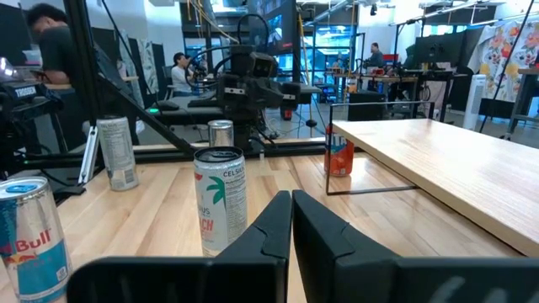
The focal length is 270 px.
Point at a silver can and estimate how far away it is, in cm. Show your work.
Location: (220, 161)
Opposite edges: (197, 202), (245, 200)
Span in the image = sqrt((245 - 197)**2 + (202 - 200)**2) = 48 px
Real span ~ 5.4 cm
Depth = focal length * real span / span in the image = 270 * 5.4 / 48 = 30.4 cm
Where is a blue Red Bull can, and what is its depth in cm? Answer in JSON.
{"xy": [34, 253], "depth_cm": 28.1}
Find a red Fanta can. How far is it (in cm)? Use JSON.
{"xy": [341, 148], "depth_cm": 60.7}
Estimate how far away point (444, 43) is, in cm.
383.7
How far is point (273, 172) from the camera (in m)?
0.67
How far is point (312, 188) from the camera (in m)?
0.58
